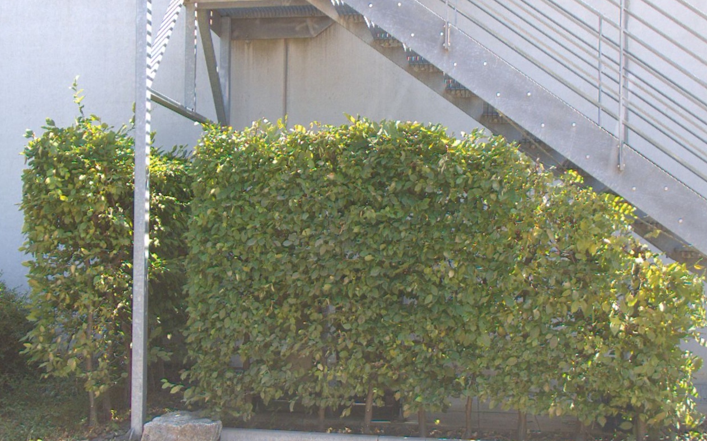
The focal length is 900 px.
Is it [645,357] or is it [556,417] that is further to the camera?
[556,417]

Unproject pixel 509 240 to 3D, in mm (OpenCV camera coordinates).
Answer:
(914, 110, 5340)

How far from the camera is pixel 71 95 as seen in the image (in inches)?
324

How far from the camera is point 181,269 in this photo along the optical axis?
632cm

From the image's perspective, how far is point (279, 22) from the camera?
7.95 metres

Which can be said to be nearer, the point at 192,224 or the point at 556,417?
the point at 556,417

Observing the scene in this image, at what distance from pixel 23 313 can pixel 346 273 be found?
10.1 ft

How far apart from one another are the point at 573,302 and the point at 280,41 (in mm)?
3827

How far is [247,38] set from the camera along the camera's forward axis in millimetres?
8062

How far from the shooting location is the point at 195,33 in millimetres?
8021

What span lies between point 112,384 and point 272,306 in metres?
1.26

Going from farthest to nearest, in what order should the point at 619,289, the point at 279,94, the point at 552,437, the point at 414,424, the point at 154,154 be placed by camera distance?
the point at 279,94
the point at 154,154
the point at 414,424
the point at 552,437
the point at 619,289

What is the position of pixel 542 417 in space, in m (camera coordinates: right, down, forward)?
(1.31, 1.31, 6.36)

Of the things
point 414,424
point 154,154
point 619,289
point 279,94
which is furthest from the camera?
point 279,94

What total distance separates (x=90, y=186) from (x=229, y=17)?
2680mm

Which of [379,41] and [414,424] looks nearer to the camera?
[414,424]

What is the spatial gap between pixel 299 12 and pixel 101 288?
303 cm

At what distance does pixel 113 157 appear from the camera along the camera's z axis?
5889 millimetres

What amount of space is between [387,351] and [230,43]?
10.9 feet

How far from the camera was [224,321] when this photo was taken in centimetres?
561

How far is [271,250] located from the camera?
5.74 meters

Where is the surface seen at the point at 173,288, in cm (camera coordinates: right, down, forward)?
(-134, 48, 667)

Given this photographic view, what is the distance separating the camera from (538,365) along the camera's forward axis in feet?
17.8
